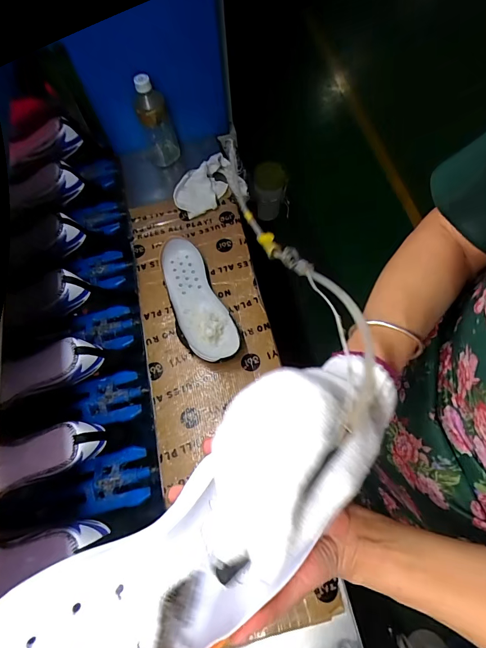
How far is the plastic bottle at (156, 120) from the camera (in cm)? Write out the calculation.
Endpoints: (139, 73), (171, 166)
Actual size ≈ 19.7 cm
Size in the image = √((171 − 139)² + (166 − 73)²) = 98 px
Focal length ≈ 350 px
Distance = focal length × actual size / size in the image = 350 × 19.7 / 98 = 70.4 cm
